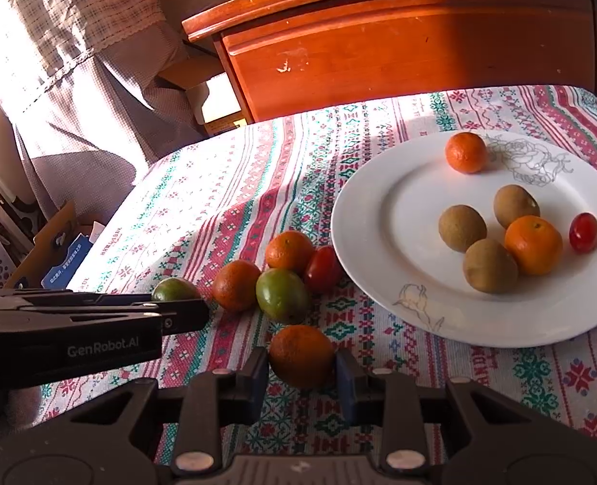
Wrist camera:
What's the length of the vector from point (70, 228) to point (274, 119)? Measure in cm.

Straight line: 43.1 centimetres.

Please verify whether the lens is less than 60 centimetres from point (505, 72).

Yes.

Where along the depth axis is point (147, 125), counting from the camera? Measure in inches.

Roughly 21.6 inches.

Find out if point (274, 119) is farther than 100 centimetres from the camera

No.

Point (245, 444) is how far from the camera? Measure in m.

It's about 0.148 metres away.

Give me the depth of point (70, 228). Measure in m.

It's roughly 0.567 metres from the lens.

